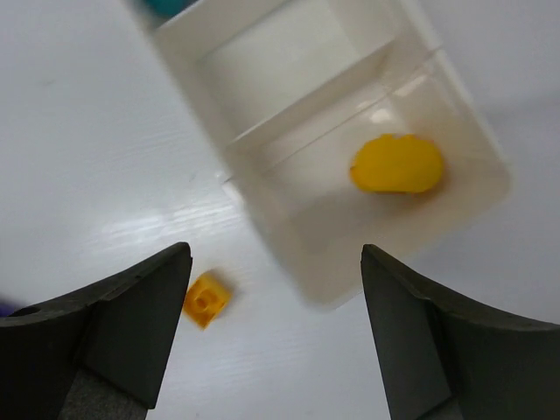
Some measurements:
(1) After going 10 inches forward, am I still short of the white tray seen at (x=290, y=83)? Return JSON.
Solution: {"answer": false}
